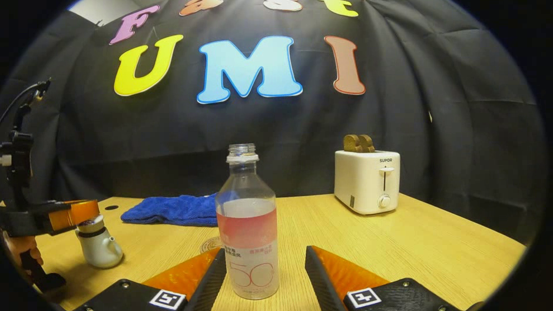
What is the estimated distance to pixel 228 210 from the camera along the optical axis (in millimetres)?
141

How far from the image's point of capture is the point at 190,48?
535 mm

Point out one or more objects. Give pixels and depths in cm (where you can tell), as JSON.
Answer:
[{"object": "coaster", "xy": [211, 244], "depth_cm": 27.6}, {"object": "water bottle", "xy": [247, 224]}, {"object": "small white teapot", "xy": [98, 244]}, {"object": "counter", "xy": [417, 247]}, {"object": "white toaster", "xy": [367, 181], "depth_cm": 35.9}, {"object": "folded blue towel", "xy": [172, 209], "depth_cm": 38.2}]

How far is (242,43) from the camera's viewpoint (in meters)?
0.547

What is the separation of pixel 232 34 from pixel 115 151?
26.38 inches

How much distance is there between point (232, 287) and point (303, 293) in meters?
0.081

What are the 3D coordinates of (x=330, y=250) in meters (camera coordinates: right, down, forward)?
(0.089, 0.167, 0.255)

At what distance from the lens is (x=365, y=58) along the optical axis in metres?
0.567

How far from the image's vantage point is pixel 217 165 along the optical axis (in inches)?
22.31

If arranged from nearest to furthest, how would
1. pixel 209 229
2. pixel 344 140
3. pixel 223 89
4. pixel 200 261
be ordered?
pixel 200 261
pixel 209 229
pixel 344 140
pixel 223 89

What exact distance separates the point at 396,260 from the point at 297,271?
0.490 ft

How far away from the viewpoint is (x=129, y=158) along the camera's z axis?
54.8 cm

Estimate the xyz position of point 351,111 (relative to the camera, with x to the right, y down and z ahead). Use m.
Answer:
(0.247, -0.169, 0.574)

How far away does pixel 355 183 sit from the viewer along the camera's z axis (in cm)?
38.9

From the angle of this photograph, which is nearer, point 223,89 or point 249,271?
point 249,271

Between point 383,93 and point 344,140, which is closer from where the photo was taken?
point 344,140

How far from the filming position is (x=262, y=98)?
21.98 inches

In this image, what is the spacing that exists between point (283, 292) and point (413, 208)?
40.0 centimetres
